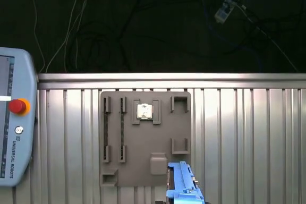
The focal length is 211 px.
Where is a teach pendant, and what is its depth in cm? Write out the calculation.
Position in the image: (13, 117)
Edges: (18, 49), (18, 182)
Size in pixels = 182 - 49 = 133 px
Physical size: about 28.6 cm
Depth = focal length * physical size / size in pixels = 211 * 28.6 / 133 = 45.4 cm
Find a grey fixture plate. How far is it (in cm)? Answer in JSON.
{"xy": [144, 138], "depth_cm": 47.9}
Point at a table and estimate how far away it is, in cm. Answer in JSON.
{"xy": [265, 160], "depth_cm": 50.3}
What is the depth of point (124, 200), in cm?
48.5
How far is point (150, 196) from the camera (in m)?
0.488
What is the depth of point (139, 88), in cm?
48.7
